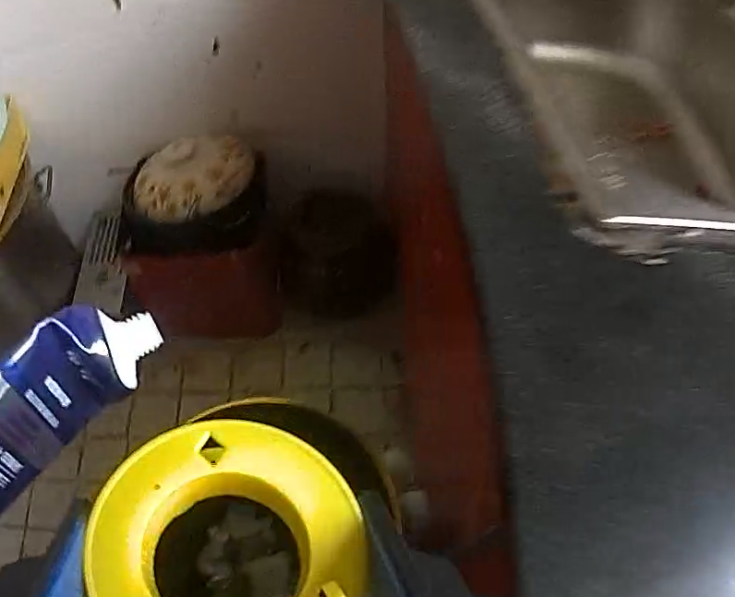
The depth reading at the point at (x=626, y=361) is 23.4 centimeters.
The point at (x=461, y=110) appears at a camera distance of 33.0 centimeters.
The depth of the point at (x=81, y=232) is 114.5 centimeters.
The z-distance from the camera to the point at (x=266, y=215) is 97.5 centimeters.
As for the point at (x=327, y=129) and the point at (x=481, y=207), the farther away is the point at (x=327, y=129).
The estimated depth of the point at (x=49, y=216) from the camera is 96.2 centimeters.
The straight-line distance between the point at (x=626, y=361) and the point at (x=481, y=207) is 10.4 centimeters.
